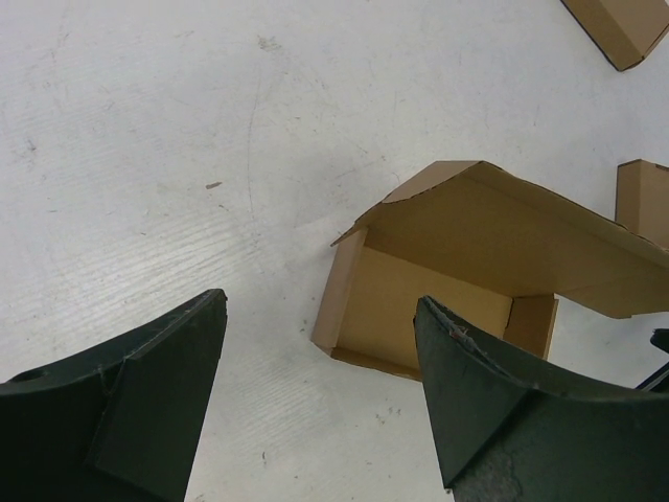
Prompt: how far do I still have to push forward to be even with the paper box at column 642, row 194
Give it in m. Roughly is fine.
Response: 0.23 m.

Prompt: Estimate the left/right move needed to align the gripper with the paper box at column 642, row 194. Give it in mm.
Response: Right by 314 mm.

